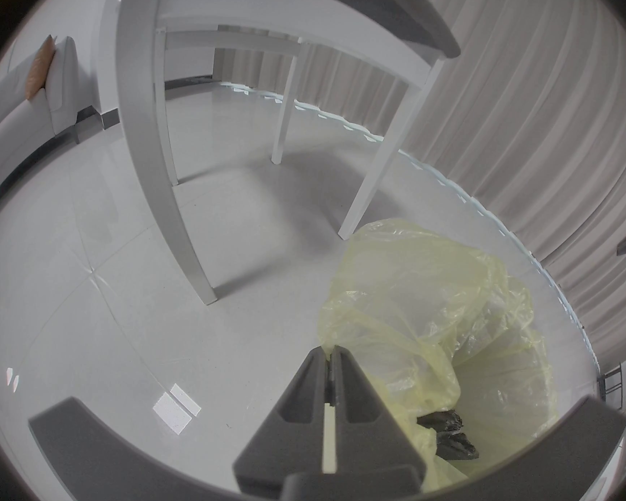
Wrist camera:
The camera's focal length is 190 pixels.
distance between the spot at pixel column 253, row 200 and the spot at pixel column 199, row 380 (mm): 412
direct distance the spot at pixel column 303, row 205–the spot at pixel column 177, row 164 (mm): 441
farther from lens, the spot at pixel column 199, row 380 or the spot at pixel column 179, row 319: spot at pixel column 179, row 319
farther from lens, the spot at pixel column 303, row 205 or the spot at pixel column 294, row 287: spot at pixel column 303, row 205
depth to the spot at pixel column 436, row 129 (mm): 870
